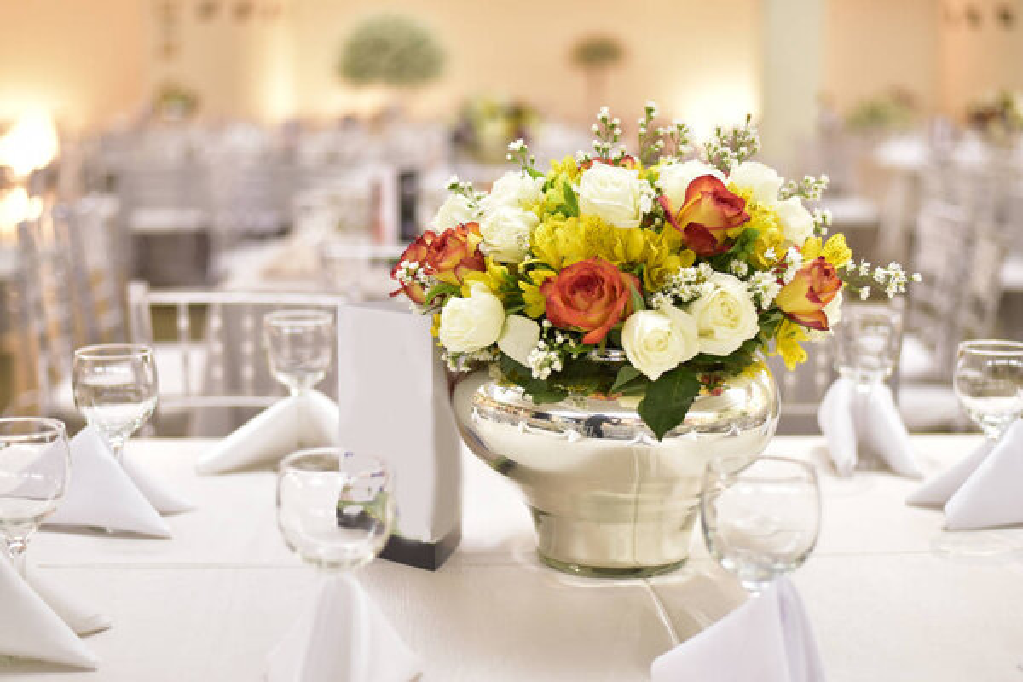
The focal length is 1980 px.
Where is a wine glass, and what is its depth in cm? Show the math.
Location: (759, 515)
Opposite edges: (756, 457), (762, 589)
Span in the image = √((762 − 756)² + (589 − 457)²) = 132 px
True span ≈ 8.5 cm
Distance from the camera = focal length × true span / span in the image = 1980 × 8.5 / 132 = 127.5 cm
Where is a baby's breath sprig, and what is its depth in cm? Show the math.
Location: (877, 278)
Opposite edges: (843, 278), (921, 278)
Span in the image = 921 − 843 = 78 px
True span ≈ 5.9 cm
Distance from the camera = focal length × true span / span in the image = 1980 × 5.9 / 78 = 149.8 cm
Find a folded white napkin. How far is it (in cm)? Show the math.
Location: (275, 433)
Opposite edges: (196, 468), (336, 408)
Span in the image = √((336 − 196)² + (468 − 408)²) = 152 px
True span ≈ 14.0 cm
Distance from the camera = focal length × true span / span in the image = 1980 × 14.0 / 152 = 182.4 cm
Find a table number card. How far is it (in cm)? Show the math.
Location: (403, 425)
Opposite edges: (369, 306), (440, 561)
Span in the image = √((440 − 369)² + (561 − 306)²) = 265 px
True span ≈ 20.4 cm
Distance from the camera = focal length × true span / span in the image = 1980 × 20.4 / 265 = 152.4 cm
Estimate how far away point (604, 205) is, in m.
1.418
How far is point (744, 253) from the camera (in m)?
1.448
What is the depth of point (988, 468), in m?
1.642
